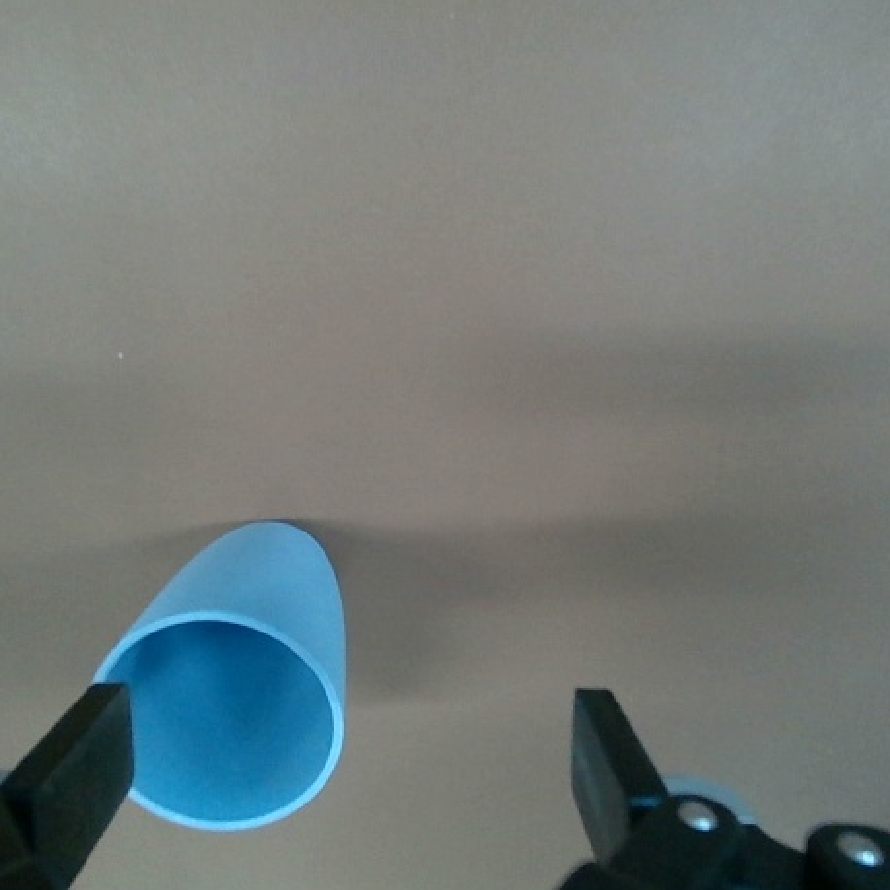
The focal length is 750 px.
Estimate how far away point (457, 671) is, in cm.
34.6
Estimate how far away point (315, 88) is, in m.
0.280
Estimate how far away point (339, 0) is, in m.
0.273
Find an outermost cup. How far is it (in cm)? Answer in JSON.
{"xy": [230, 663], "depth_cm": 31.0}
